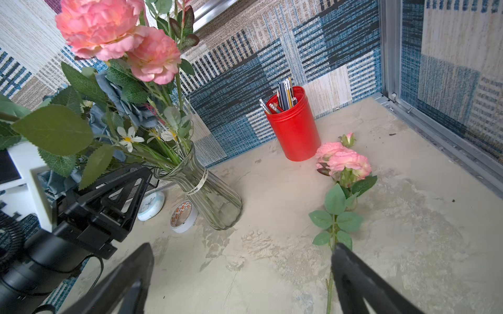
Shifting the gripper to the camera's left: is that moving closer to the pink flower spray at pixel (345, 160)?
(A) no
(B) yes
A
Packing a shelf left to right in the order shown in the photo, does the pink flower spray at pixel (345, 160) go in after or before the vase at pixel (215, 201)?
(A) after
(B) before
A
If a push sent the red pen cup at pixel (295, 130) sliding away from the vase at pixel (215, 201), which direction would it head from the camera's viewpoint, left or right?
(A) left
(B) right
B
